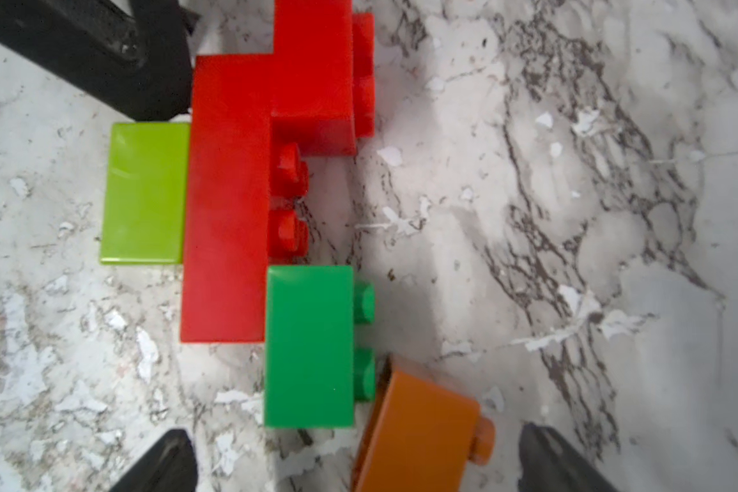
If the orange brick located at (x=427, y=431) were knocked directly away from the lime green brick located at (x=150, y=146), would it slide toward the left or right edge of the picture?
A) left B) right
B) right

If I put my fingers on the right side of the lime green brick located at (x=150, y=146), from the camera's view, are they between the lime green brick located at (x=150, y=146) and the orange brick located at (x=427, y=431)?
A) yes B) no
A) yes

